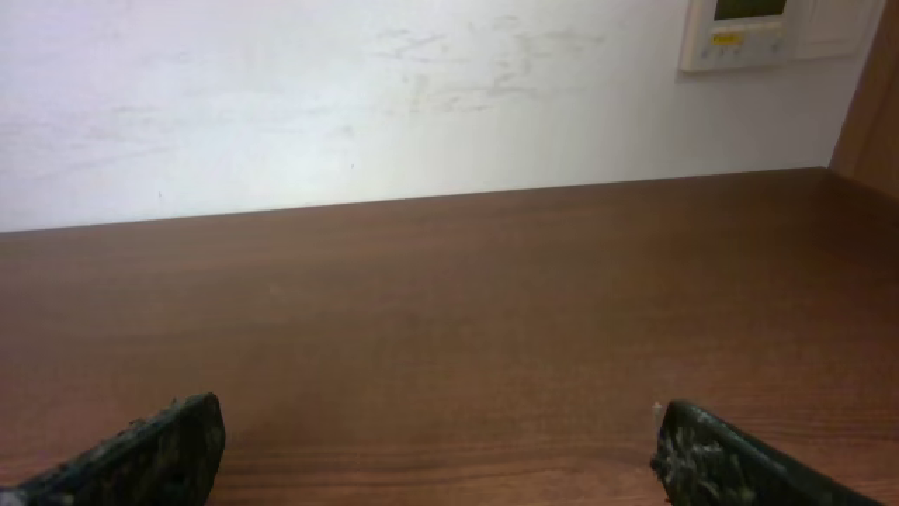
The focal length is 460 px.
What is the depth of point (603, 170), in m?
0.62
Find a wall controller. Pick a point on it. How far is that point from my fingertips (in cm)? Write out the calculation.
Where the fingertips would meet: at (444, 419), depth ≈ 9.5 cm
Wall controller: at (745, 33), depth ≈ 52.7 cm
Forward = object depth - fingertip depth = 52.7 - 9.5 = 43.2 cm
Right of the fingertips ≈ 35.0 cm
Down from the fingertips ≈ -29.0 cm
Total distance = √(forward² + right² + down²) = √(43.2² + 35.0² + (-29.0)²) = 62.7 cm
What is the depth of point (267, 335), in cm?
39.0
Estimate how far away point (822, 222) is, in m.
0.49
